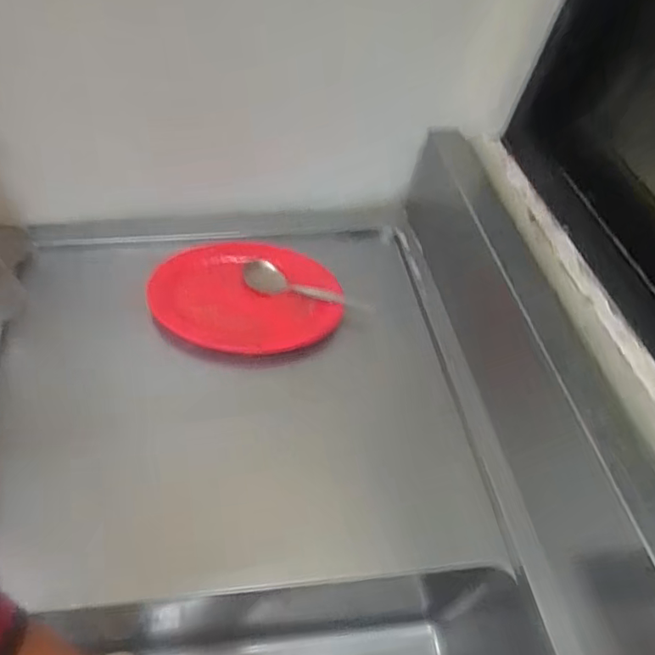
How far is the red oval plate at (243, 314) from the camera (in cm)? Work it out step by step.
Opposite edges: (146, 299), (342, 299)
Physical size across the view ≈ 29.7 cm
Size in pixels = 342 − 146 = 196 px
Focal length ≈ 530 px
Distance = focal length × physical size / size in pixels = 530 × 29.7 / 196 = 80.3 cm
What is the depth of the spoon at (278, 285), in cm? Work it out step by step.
Opposite edges: (248, 261), (365, 312)
Physical size across the view ≈ 19.5 cm
Size in pixels = √((365 − 248)² + (312 − 261)²) = 128 px
Distance = focal length × physical size / size in pixels = 530 × 19.5 / 128 = 80.7 cm
